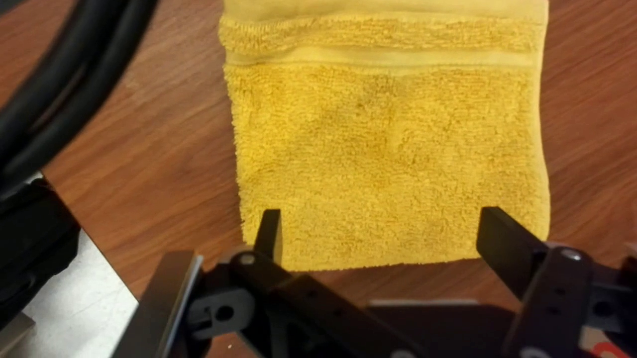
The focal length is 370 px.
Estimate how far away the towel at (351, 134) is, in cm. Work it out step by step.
Physical span: about 19.7 cm
Endpoints: (234, 135), (539, 133)
Apparent span = sqrt((539 - 234)^2 + (135 - 133)^2) = 305 px
Depth = focal length * physical span / apparent span = 370 * 19.7 / 305 = 23.9 cm
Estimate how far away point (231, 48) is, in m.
0.21
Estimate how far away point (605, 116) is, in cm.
25.5
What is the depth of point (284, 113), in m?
0.22
